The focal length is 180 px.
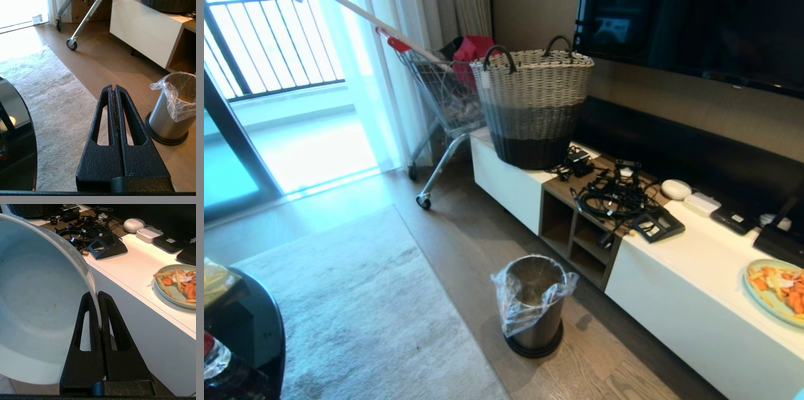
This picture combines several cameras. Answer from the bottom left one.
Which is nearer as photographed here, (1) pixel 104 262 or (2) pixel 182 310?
(2) pixel 182 310

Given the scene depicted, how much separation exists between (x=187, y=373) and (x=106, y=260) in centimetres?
46.2

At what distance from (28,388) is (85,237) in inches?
27.82

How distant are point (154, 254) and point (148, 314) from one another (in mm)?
294

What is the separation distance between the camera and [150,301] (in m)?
0.542

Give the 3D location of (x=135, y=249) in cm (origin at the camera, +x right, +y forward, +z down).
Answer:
(15.0, 73.6, -21.4)

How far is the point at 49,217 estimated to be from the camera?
965 millimetres

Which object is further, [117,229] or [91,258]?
[117,229]

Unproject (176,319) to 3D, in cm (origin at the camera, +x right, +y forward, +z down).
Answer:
(21.1, 49.7, 4.7)

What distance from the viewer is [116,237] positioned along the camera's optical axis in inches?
28.15

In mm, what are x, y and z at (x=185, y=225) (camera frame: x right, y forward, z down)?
(356, 746, -314)

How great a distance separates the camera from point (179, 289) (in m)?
0.559

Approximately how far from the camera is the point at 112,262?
2.206 feet

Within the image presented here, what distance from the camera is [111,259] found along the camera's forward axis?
68.3 cm

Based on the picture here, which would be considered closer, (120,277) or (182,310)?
(182,310)

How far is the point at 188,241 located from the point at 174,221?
0.107 metres

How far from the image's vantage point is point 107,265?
0.656 meters

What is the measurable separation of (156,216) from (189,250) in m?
0.246

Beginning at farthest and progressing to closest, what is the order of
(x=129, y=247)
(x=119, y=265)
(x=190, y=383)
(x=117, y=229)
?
1. (x=117, y=229)
2. (x=129, y=247)
3. (x=119, y=265)
4. (x=190, y=383)

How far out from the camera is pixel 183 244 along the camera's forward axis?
29.17 inches

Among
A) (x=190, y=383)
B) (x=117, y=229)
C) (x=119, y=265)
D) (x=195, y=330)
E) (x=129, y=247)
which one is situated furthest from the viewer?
(x=117, y=229)

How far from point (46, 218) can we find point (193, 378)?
3.246 ft

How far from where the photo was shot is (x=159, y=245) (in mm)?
747
